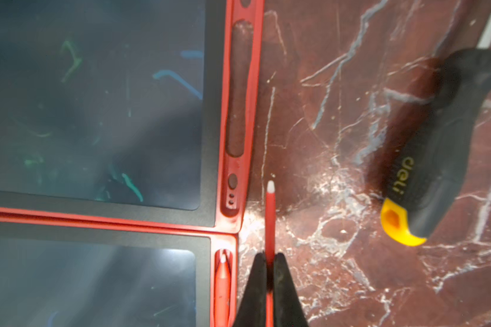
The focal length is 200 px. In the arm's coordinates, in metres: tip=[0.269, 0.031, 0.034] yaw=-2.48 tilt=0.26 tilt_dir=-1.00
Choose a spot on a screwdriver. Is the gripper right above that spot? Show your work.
Screwdriver: at (426, 178)
Spot straight below the gripper: (269, 263)
Gap right in the picture ≈ 0.069 m
Gap up in the picture ≈ 0.040 m
Picture right, in the arm's axes = (cos(yaw), sin(yaw)) = (cos(-2.48), sin(-2.48)) = (-0.789, -0.614)
Picture up, in the arm's axes = (-sin(yaw), cos(yaw)) = (0.614, -0.789)
Move = gap right × picture right + gap up × picture up = 0.069 × (-0.789, -0.614) + 0.040 × (0.614, -0.789) = (-0.030, -0.074) m
New position = tip + move = (0.269, 0.031) + (-0.030, -0.074) = (0.239, -0.043) m
Distance to move = √((-0.030)² + (-0.074)²) = 0.080 m
Lined up (within 0.02 m)? 0.080 ≥ 0.02, so no
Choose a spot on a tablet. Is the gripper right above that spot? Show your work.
Tablet: at (108, 50)
Spot straight below the gripper: (269, 263)
Gap right in the picture ≈ -0.073 m
Gap up in the picture ≈ 0.091 m
Picture right, in the arm's axes = (cos(yaw), sin(yaw)) = (cos(-2.48), sin(-2.48)) = (-0.789, -0.614)
Picture up, in the arm's axes = (-sin(yaw), cos(yaw)) = (0.614, -0.789)
Move = gap right × picture right + gap up × picture up = -0.073 × (-0.789, -0.614) + 0.091 × (0.614, -0.789) = (0.113, -0.027) m
New position = tip + move = (0.269, 0.031) + (0.113, -0.027) = (0.382, 0.004) m
Distance to move = √(0.113² + (-0.027)²) = 0.116 m
Lined up (within 0.02 m)? 0.116 ≥ 0.02, so no
